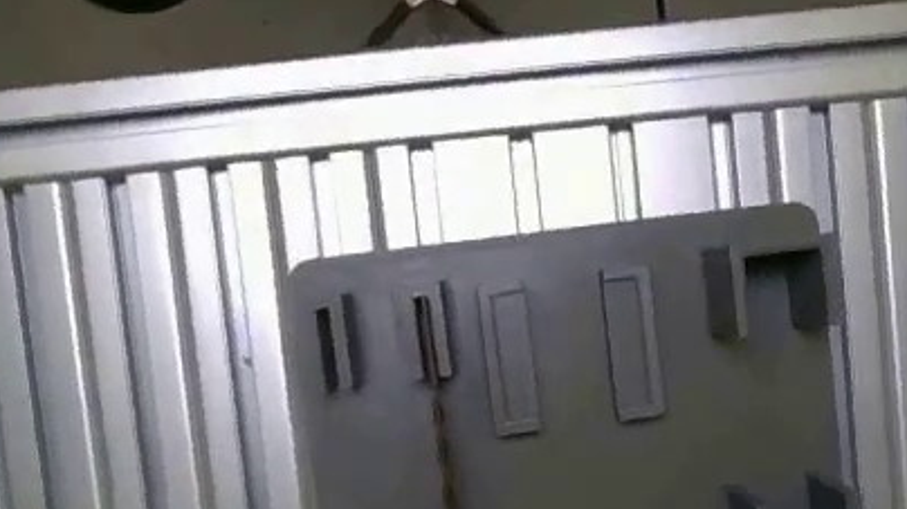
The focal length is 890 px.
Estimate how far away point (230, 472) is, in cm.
34.9
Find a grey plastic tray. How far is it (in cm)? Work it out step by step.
Position in the image: (634, 371)
Edge pixels: (318, 502), (836, 455)
Apparent size = sqrt((836 - 318)^2 + (502 - 455)^2) = 520 px
Actual size ≈ 20.3 cm
Distance from the camera = focal length * actual size / apparent size = 890 * 20.3 / 520 = 34.7 cm
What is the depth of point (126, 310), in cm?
34.7
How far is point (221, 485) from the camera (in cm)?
35.0
